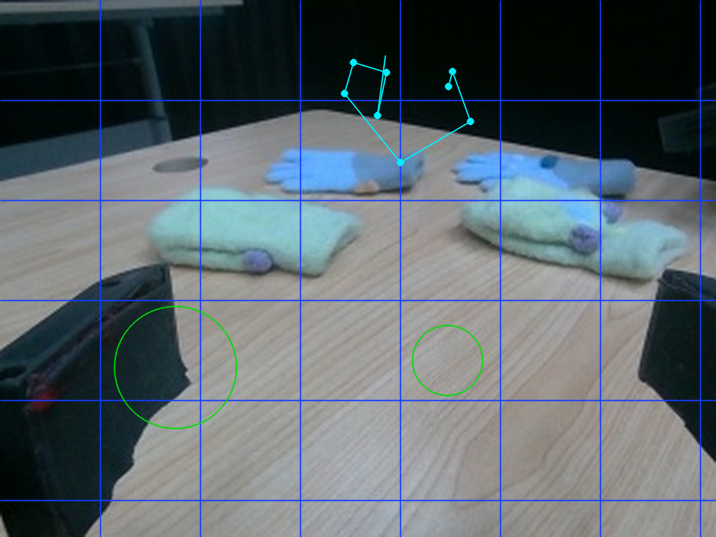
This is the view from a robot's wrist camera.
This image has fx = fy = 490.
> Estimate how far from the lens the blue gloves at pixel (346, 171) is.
About 39.4 centimetres
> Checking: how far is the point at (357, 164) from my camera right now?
About 39.9 centimetres
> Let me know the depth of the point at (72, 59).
About 153.1 centimetres
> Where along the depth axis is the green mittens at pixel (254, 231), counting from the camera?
About 27.7 centimetres
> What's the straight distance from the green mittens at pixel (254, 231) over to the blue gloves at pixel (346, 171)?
About 13.9 centimetres
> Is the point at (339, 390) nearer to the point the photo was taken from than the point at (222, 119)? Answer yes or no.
Yes
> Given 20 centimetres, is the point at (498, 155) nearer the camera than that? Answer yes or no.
No
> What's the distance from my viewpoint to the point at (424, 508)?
About 14.4 centimetres
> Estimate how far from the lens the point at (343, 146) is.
About 49.4 centimetres
